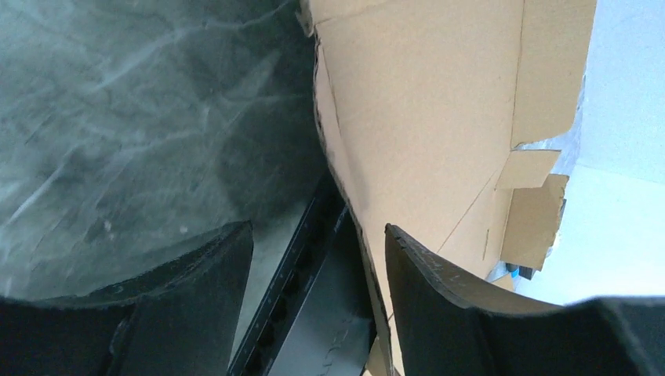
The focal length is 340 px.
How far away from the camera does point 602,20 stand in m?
0.46

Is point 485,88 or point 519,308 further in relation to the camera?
point 485,88

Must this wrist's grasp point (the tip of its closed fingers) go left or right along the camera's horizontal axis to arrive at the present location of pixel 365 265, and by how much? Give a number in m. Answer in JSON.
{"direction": "right", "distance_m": 0.025}

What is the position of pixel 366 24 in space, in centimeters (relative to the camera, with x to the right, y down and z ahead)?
(1.6, -7.8, 15.8)

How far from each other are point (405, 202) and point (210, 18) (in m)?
0.17

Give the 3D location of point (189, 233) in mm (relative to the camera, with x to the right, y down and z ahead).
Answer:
(-57, 17, 134)

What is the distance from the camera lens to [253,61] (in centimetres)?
13.0

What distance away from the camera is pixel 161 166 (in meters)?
0.12

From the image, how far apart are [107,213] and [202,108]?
0.156ft

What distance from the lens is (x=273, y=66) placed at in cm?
13.7

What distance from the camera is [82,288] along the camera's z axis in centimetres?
11.3

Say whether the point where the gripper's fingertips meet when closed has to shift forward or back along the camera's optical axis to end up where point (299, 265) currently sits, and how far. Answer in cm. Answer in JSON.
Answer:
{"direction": "forward", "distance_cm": 2.1}

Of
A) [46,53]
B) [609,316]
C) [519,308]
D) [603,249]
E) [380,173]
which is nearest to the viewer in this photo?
[609,316]

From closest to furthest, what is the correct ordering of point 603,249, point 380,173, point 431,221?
point 380,173, point 431,221, point 603,249

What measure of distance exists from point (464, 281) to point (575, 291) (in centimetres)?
88.0

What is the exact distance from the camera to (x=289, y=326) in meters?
0.16

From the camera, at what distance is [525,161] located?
0.38m

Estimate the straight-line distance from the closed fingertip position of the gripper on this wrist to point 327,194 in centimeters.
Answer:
3.3

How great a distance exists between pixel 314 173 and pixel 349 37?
0.07 metres

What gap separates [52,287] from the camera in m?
0.11

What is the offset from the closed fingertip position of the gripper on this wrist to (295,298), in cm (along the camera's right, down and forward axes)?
(-1.2, 3.6, 1.8)

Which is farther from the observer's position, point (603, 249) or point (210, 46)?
point (603, 249)

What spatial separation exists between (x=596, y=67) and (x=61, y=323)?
0.71 meters

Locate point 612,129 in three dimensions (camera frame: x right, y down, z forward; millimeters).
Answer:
(555, -120, 662)

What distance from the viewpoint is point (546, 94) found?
330 mm

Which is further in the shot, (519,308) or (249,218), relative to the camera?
(249,218)

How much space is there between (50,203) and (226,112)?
62 millimetres
